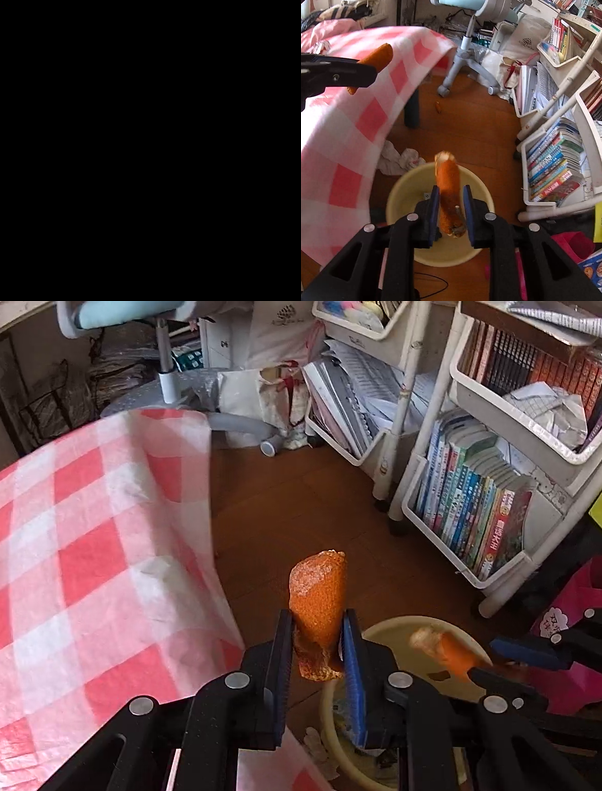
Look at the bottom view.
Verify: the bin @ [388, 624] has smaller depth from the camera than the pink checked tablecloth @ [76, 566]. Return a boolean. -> False
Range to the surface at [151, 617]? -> Looks like 16.1cm.
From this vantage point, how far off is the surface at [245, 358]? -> It's 73.0cm away.
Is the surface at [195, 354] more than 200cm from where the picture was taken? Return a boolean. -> False
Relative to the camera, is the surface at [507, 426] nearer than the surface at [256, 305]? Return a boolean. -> True
